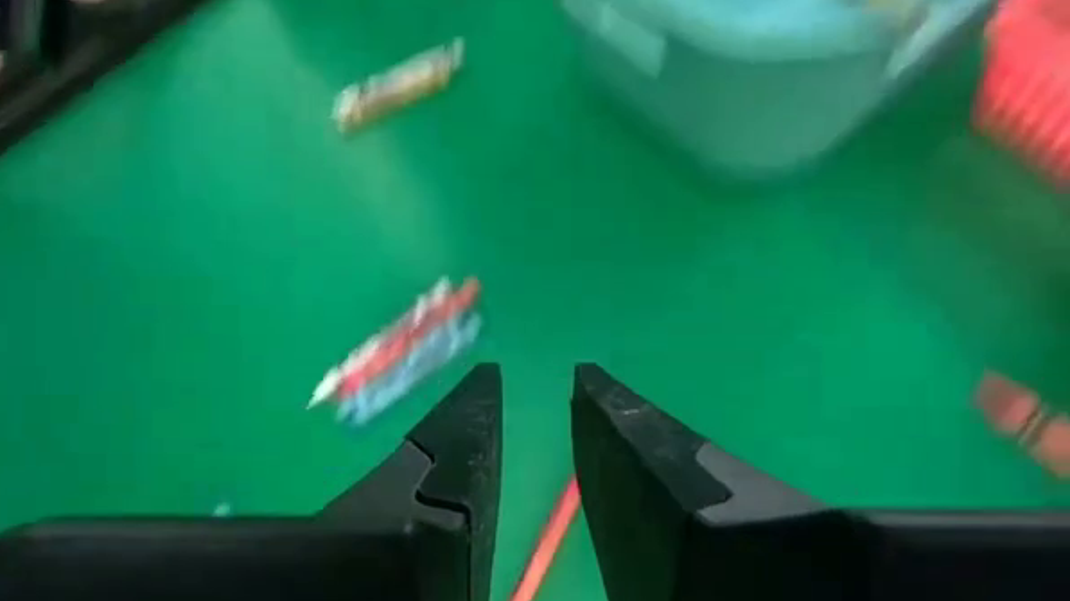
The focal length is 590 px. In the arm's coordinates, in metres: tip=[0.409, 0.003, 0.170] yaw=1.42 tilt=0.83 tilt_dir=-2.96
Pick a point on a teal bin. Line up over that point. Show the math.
Teal bin: pixel (756, 61)
Spot straight below the gripper: (648, 485)
Error right in the image ≈ 0.058 m
Error up in the image ≈ 0.117 m
Image right, in the arm's axes = (cos(yaw), sin(yaw)) = (cos(1.42), sin(1.42)) = (0.150, 0.989)
Image up, in the arm's axes = (-sin(yaw), cos(yaw)) = (-0.989, 0.150)
Move = error right × image right + error up × image up = 0.058 × (0.150, 0.989) + 0.117 × (-0.989, 0.150) = (-0.107, 0.075) m
New position = tip + move = (0.409, 0.003) + (-0.107, 0.075) = (0.302, 0.078) m
Length of the move = √((-0.107)² + 0.075²) = 0.131 m
Lined up already (within 0.02 m)? 0.131 ≥ 0.02, so no
